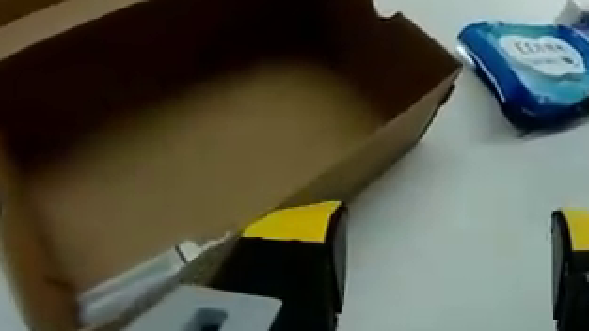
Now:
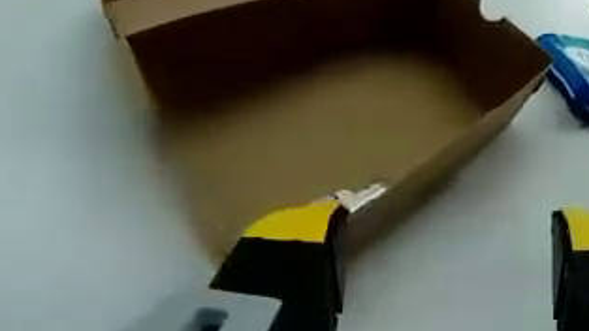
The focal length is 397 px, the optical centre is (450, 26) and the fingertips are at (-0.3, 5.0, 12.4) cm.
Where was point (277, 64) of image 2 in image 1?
[143, 87]
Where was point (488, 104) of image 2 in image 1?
[384, 118]
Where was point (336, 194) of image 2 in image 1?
[181, 245]
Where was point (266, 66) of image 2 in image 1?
[128, 91]
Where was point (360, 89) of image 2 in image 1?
[240, 107]
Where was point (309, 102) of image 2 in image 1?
[178, 128]
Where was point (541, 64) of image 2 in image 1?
[446, 68]
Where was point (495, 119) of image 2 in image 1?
[394, 136]
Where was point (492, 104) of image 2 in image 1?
[386, 118]
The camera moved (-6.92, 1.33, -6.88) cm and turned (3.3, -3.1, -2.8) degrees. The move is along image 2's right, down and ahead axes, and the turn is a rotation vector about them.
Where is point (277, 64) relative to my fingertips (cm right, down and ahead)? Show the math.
Match in image 1: (143, 87)
Lens distortion: too large to triangulate
Estimated depth ≈ 29.6 cm
Right of the camera ≈ -13.8 cm
Down from the camera ≈ 3.1 cm
From the fingertips = (right, down, depth) − fingertips = (-13.8, 3.1, 29.6) − (-0.3, 5.0, 12.4) = (-13.5, -1.9, 17.2) cm
Between the fingers? no
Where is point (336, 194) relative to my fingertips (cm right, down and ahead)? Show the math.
Match in image 1: (181, 245)
Lens distortion: too large to triangulate
Estimated depth ≈ 22.2 cm
Right of the camera ≈ -7.0 cm
Down from the camera ≈ 10.3 cm
From the fingertips = (right, down, depth) − fingertips = (-7.0, 10.3, 22.2) − (-0.3, 5.0, 12.4) = (-6.7, 5.3, 9.8) cm
Between the fingers? no
